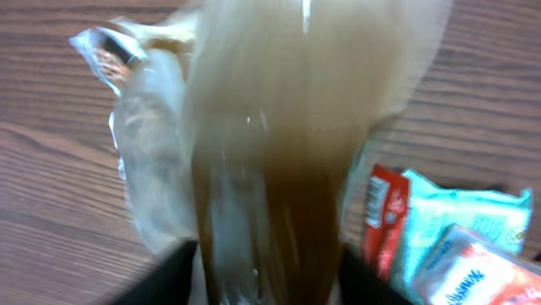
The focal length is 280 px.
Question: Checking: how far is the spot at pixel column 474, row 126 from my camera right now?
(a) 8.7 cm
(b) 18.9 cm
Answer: (b)

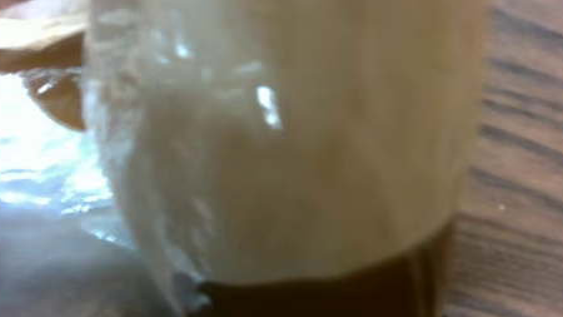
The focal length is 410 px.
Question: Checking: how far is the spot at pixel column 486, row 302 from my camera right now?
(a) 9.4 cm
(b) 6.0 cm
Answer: (a)

